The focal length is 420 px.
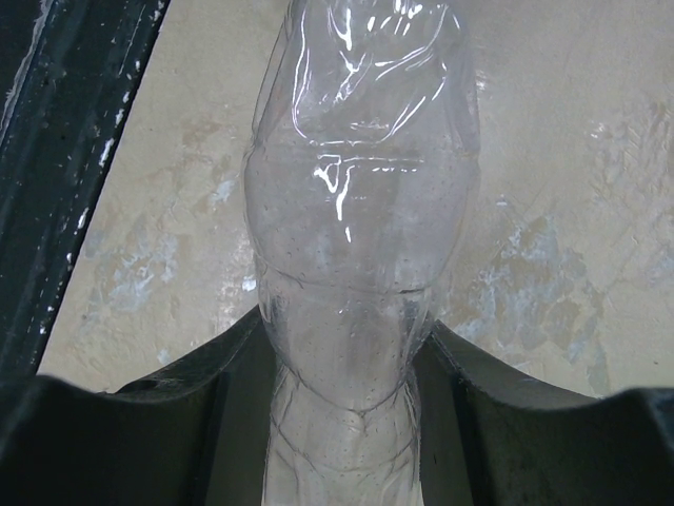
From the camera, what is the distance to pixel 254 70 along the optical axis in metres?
0.26

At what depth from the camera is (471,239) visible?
25.3 centimetres

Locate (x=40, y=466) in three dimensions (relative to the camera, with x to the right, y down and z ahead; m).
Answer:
(-0.028, 0.019, 0.037)

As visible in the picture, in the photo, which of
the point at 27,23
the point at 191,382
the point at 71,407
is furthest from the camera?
the point at 27,23

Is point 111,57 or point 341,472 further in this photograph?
point 111,57

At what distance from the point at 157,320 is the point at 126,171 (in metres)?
0.09

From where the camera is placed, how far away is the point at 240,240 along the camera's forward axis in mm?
254

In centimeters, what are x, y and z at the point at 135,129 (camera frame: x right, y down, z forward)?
(-13.0, -8.1, 25.5)

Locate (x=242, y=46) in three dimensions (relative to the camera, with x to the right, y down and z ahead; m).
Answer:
(-0.064, -0.132, 0.255)

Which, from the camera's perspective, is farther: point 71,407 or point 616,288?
point 616,288

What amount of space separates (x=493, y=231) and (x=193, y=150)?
0.627 feet

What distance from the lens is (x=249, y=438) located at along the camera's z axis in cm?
10.0

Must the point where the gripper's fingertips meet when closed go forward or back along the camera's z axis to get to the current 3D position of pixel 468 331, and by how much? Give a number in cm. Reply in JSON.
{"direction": "forward", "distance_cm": 10.3}

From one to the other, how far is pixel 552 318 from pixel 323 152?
8.38 inches

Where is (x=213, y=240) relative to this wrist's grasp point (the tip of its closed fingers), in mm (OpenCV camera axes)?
(-80, -29, 104)

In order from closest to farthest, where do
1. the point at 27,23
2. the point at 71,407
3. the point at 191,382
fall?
the point at 71,407
the point at 191,382
the point at 27,23

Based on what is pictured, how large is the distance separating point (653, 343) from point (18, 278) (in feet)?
1.28

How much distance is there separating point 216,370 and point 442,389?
0.155 ft

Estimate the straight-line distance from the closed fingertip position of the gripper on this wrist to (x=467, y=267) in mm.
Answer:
129

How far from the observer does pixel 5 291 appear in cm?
25.0

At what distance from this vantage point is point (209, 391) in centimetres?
7.2

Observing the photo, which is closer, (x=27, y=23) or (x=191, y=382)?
(x=191, y=382)

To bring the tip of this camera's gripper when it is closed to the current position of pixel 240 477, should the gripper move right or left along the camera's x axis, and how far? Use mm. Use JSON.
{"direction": "left", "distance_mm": 22}

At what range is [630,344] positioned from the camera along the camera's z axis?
0.826ft

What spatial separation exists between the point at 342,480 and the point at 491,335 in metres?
0.19

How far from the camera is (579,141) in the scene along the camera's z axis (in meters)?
0.25

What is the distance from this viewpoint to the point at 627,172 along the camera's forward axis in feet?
0.83
